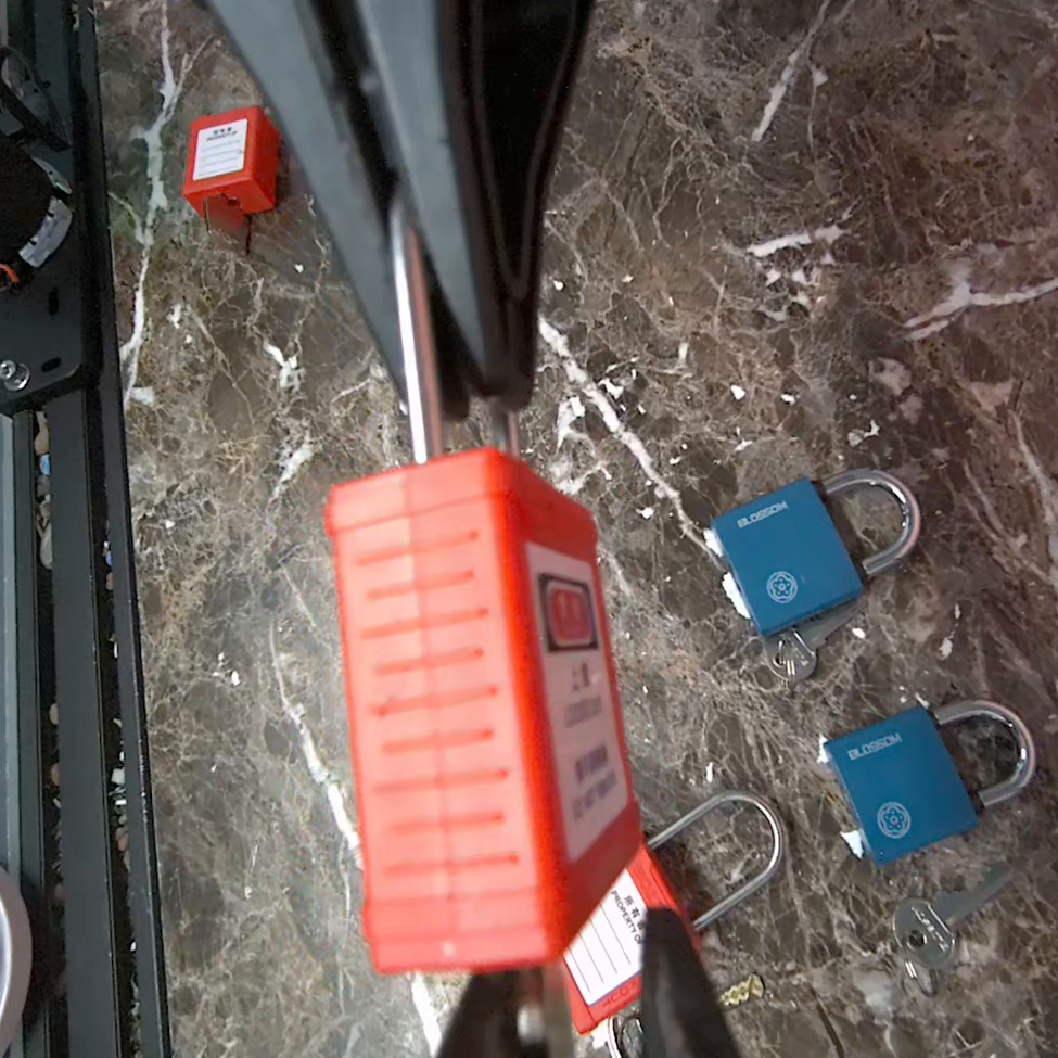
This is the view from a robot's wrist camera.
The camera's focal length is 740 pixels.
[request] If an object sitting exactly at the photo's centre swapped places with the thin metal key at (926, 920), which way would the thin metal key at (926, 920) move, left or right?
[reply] left
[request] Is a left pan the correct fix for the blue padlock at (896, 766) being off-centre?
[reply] no
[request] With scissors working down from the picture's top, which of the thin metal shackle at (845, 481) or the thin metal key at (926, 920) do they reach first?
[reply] the thin metal shackle
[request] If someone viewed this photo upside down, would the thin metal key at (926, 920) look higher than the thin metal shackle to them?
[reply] yes
